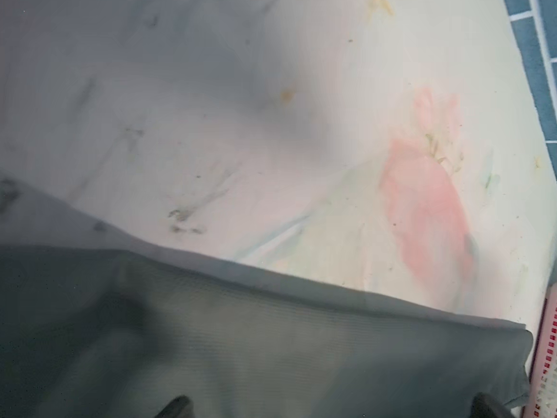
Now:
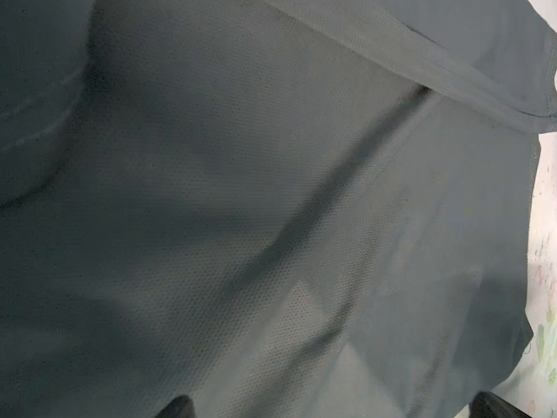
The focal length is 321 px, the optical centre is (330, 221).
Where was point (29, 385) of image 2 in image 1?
out of view
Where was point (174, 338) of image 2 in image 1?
out of view
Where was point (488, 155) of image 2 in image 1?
out of view
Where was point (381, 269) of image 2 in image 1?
out of view
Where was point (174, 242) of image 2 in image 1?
out of view
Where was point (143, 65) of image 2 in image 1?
out of view
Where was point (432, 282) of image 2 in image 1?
out of view
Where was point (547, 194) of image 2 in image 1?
out of view
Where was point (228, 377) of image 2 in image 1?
out of view
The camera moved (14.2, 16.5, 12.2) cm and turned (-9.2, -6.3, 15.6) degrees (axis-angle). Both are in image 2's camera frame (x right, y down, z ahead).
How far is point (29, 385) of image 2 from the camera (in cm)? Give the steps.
Same point in image 1: out of view, so can't triangulate
Depth ≈ 9.4 cm
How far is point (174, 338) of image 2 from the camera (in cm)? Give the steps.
Same point in image 1: out of view, so can't triangulate
Depth ≈ 11.9 cm
